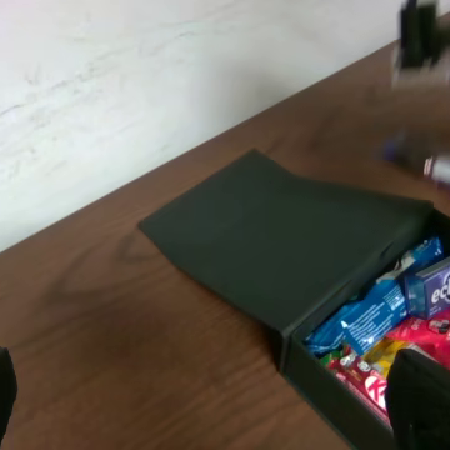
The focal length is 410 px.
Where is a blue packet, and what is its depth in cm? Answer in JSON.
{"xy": [364, 319], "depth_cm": 35.1}
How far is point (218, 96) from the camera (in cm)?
57.7
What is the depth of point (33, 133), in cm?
45.6
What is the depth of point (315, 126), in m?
0.597
